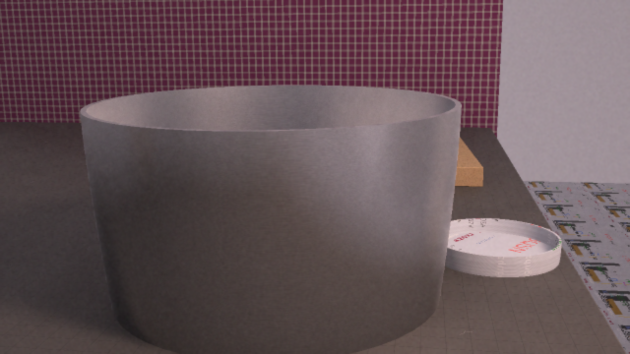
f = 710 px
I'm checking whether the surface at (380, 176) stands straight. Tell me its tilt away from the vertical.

3 deg

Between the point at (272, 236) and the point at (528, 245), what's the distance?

30 centimeters

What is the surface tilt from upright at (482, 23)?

0 deg

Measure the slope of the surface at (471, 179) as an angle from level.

90 deg

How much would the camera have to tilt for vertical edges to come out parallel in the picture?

13 deg

